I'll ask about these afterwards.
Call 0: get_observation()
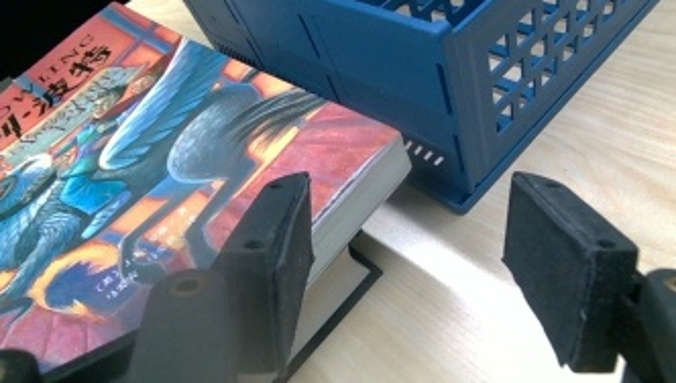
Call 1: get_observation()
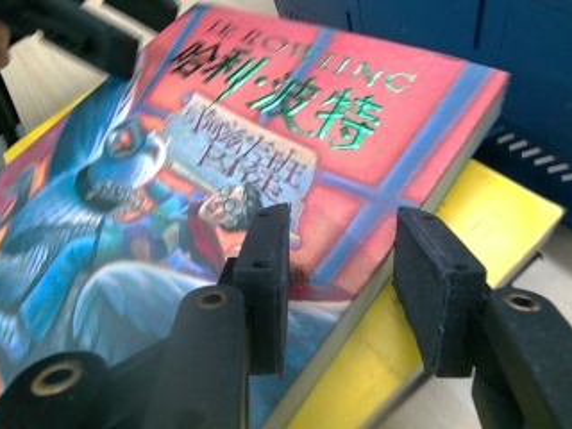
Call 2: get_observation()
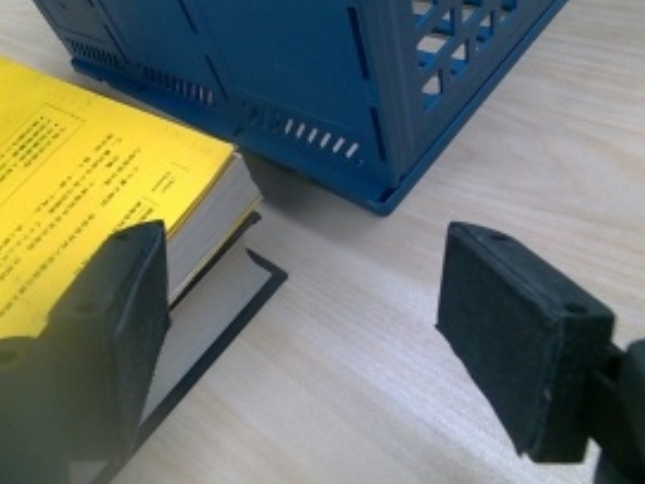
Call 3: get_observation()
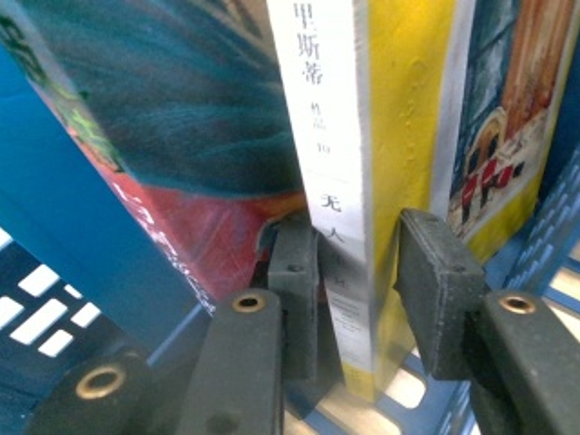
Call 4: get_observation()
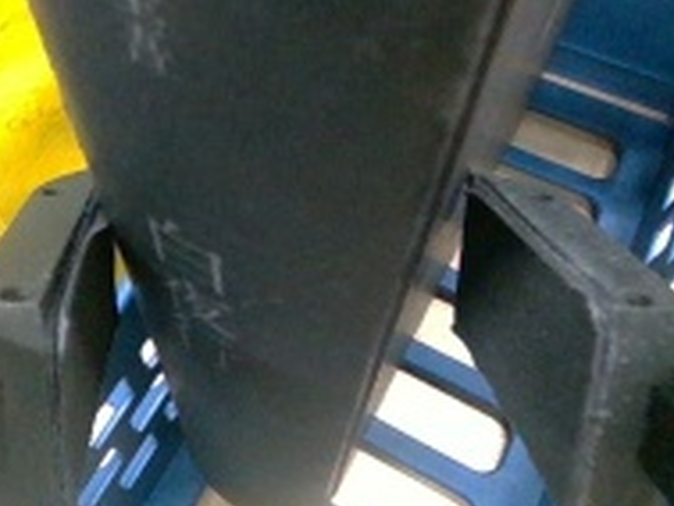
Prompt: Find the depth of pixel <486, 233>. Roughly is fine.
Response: Around 9cm.

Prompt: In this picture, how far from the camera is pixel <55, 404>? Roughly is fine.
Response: Somewhere near 7cm.

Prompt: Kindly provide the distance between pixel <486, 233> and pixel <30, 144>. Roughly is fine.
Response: Somewhere around 9cm.

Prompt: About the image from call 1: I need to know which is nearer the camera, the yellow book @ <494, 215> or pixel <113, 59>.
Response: Pretty sure it's the yellow book @ <494, 215>.

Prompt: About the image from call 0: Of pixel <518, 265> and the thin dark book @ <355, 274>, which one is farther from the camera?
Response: Probably the thin dark book @ <355, 274>.

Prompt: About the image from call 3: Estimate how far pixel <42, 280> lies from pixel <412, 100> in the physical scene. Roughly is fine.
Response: My estimate is 17cm.

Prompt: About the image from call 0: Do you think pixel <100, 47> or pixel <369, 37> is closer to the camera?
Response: Pixel <369, 37>, it seems.

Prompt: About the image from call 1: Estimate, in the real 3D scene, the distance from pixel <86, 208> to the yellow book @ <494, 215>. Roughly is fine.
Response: It comes to 14cm.

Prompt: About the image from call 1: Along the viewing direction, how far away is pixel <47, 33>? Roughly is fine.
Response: Approximately 17cm.

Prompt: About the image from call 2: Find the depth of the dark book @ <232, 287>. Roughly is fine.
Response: The camera is 18cm from the dark book @ <232, 287>.

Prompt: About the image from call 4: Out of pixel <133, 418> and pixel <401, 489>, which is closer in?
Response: Pixel <133, 418> is the nearer one.

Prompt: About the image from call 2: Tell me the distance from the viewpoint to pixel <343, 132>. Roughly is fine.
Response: Looks like 18cm.

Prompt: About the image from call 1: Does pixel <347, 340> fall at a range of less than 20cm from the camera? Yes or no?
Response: yes

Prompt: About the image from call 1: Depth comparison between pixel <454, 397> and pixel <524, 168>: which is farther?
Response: That's pixel <524, 168>.

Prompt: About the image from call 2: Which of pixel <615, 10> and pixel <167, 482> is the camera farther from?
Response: Pixel <615, 10> is deeper.

